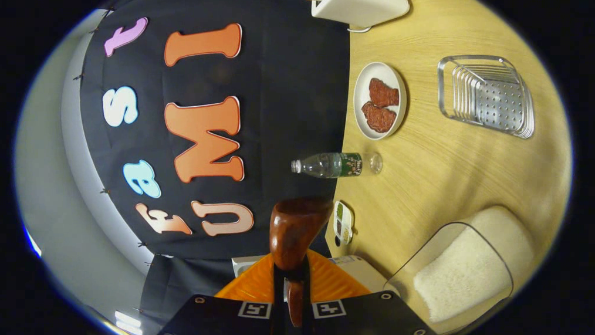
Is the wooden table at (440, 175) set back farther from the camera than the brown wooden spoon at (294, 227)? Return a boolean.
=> True
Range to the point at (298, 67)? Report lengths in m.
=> Approximately 0.566 metres.
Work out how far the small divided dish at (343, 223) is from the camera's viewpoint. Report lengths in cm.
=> About 67.4 centimetres from the camera.
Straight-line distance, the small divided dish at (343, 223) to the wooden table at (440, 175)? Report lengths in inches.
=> Around 18.9 inches.
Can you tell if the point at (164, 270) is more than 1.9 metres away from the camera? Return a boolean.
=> False
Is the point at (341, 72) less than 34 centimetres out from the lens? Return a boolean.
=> False
